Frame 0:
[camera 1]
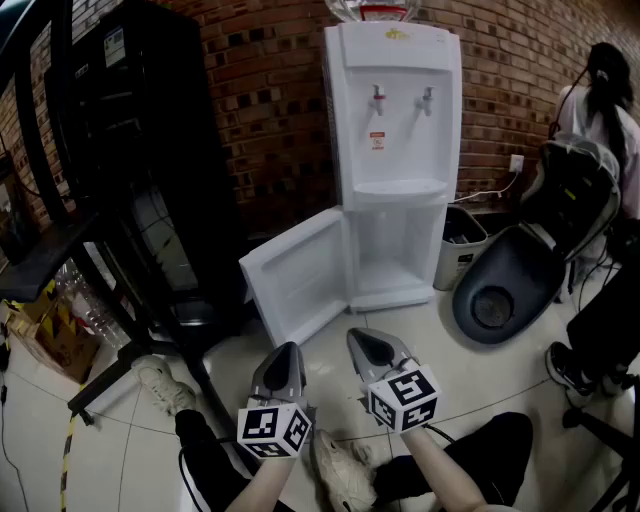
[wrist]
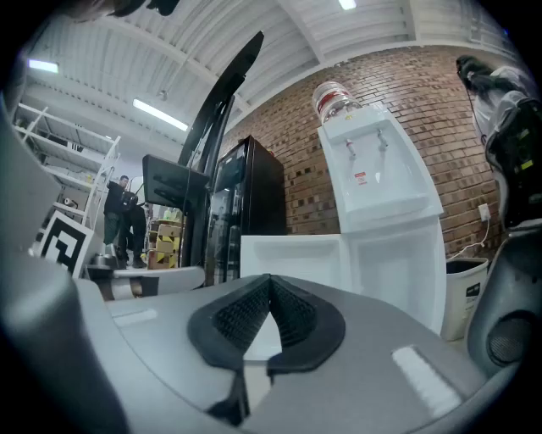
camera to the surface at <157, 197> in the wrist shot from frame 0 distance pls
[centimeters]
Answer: 51.4 centimetres
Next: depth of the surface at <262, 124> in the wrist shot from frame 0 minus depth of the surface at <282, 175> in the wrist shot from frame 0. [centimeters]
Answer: 46.8 centimetres
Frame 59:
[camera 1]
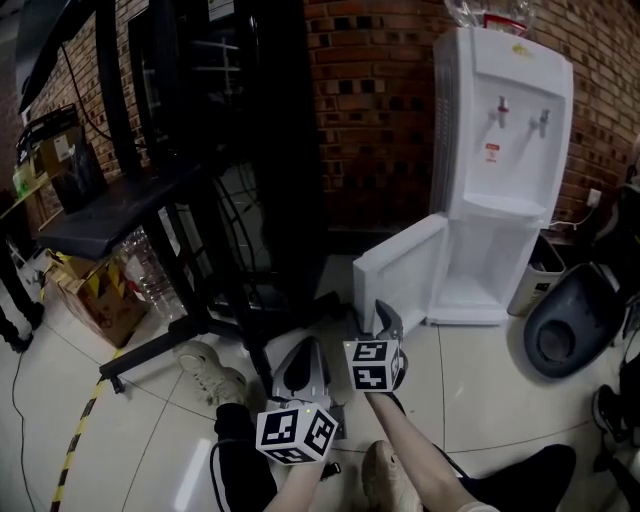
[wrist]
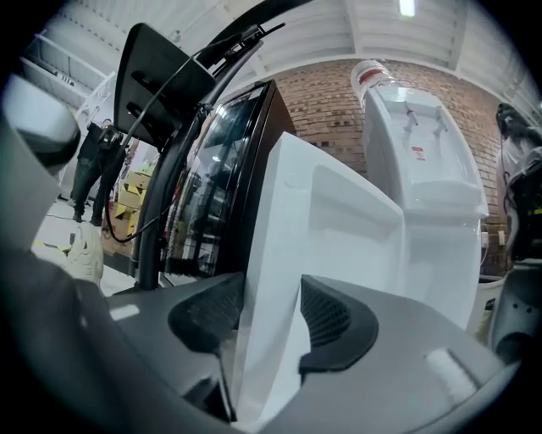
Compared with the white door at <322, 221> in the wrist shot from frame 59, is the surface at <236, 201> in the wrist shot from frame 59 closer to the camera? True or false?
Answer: false
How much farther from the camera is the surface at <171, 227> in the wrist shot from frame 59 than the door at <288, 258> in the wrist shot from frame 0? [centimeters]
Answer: 12.6 centimetres
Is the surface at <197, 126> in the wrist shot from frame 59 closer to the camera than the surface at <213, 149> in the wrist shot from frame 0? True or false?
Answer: true
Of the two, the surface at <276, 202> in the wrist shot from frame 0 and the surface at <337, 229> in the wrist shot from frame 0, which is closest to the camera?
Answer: the surface at <337, 229> in the wrist shot from frame 0
